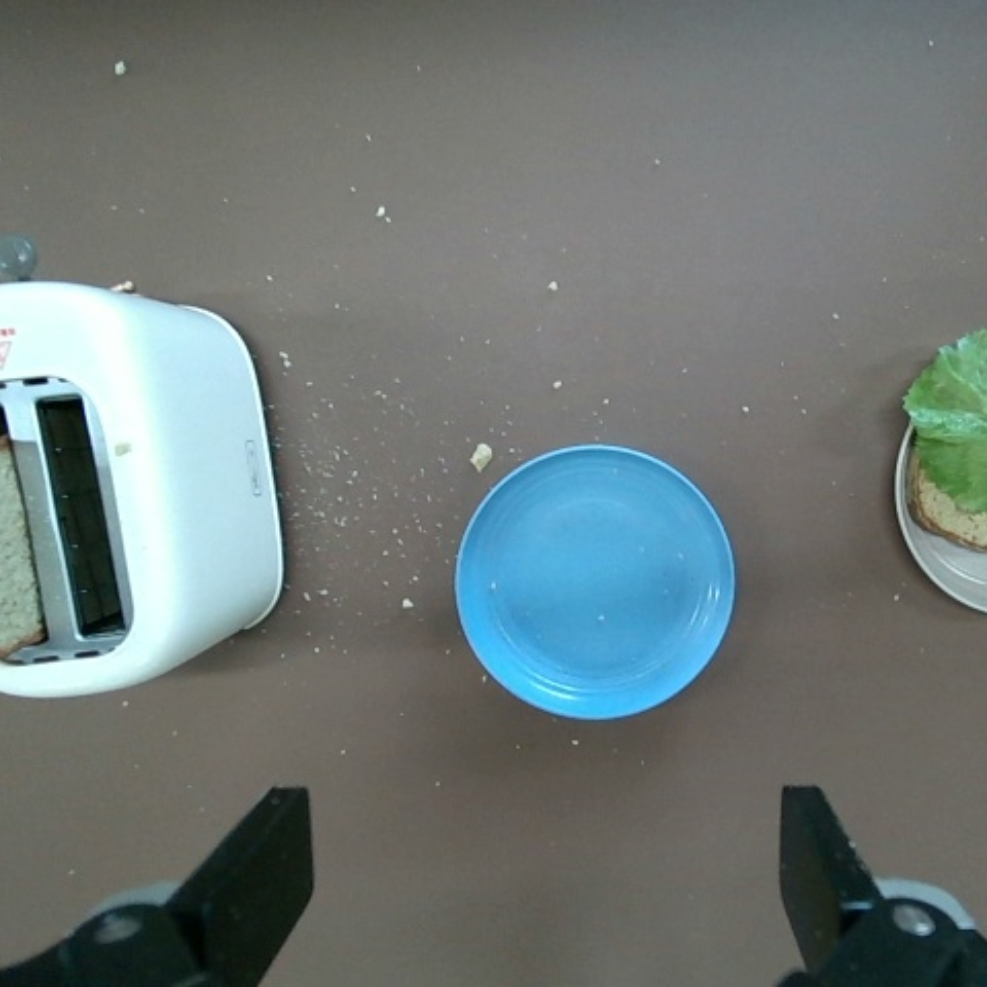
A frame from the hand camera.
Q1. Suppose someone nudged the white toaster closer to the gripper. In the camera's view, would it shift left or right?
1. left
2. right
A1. 2

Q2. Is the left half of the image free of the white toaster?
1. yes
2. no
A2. 2

